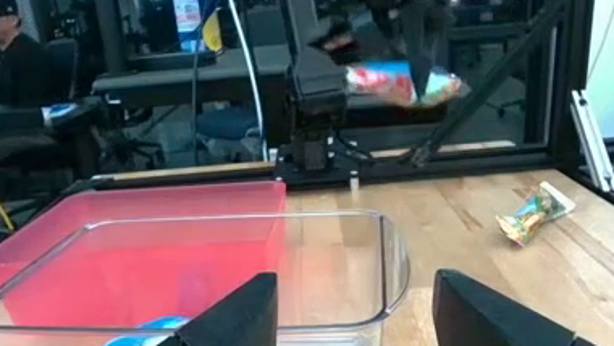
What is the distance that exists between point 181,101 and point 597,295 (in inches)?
33.61

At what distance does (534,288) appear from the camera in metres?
0.465

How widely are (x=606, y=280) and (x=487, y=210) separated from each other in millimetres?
189

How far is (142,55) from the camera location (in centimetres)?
119.3

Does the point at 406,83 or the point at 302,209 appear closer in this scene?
the point at 406,83

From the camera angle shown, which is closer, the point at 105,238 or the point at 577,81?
the point at 105,238

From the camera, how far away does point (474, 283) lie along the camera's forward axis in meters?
0.095

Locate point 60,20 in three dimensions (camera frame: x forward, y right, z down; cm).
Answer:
(326.1, -151.0, -93.1)

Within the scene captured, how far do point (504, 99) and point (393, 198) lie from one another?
0.775 feet

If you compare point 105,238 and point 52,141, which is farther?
point 52,141

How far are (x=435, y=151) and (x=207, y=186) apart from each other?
0.347 metres

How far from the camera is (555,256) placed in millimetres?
520

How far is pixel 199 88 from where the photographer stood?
1.072 metres

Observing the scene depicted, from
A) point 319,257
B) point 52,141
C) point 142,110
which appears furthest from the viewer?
point 52,141

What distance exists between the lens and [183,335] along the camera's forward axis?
0.240ft

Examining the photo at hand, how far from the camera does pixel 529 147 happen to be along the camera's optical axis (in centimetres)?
80.1

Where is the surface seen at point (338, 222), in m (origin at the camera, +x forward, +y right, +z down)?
(0.647, 0.039, 0.062)

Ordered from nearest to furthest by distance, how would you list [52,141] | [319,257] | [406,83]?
[406,83] < [319,257] < [52,141]

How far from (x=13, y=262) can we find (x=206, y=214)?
205mm

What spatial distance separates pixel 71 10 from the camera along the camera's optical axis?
10.667ft

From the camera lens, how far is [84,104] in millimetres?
2198

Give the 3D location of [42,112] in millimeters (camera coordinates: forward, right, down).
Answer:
(1923, -964, -219)

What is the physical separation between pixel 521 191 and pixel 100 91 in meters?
0.839
